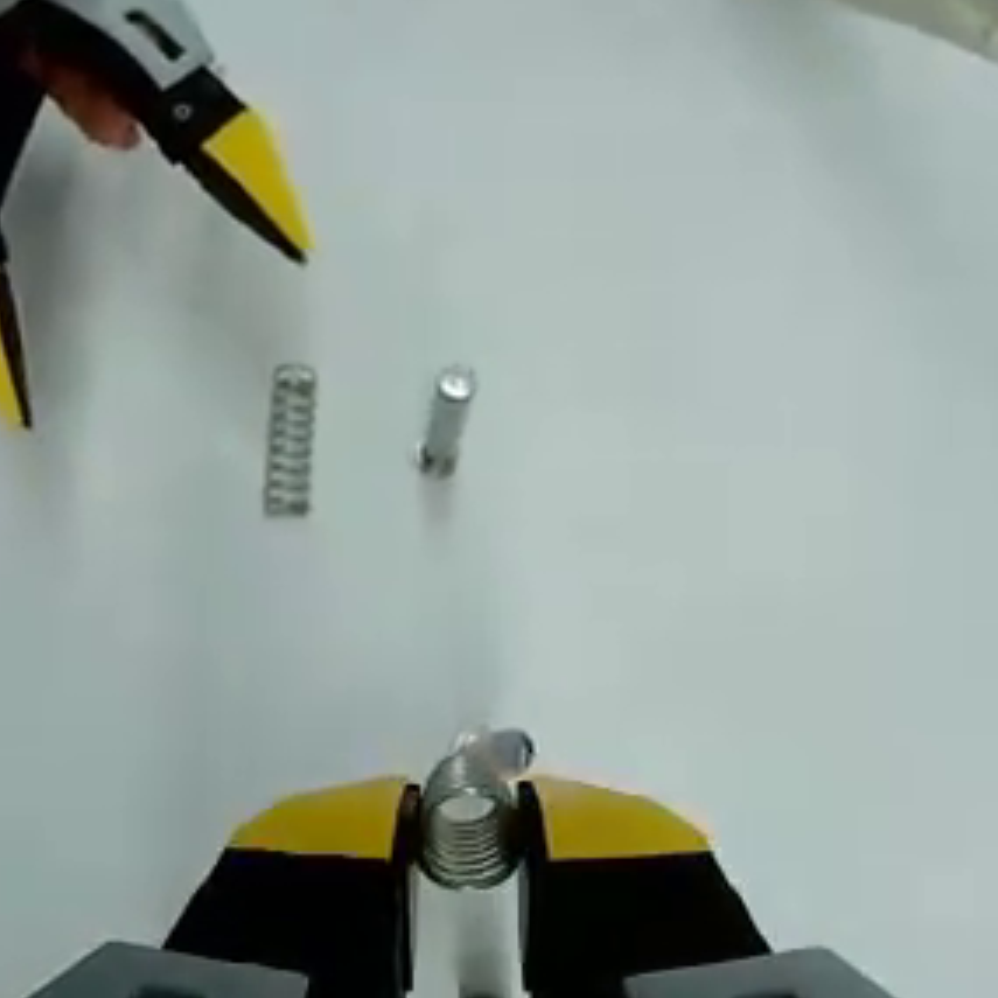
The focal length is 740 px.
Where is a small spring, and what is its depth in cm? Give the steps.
Pixel: (292, 418)
Edge pixels: (285, 517), (295, 367)
Apparent size = √((295 − 285)² + (517 − 367)²) = 150 px
Physical size ≈ 5.4 cm
Depth = focal length × physical size ÷ apparent size = 740 × 5.4 ÷ 150 = 26.6 cm
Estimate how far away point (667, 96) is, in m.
0.36
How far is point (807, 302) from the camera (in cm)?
31.5
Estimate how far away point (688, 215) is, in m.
0.33
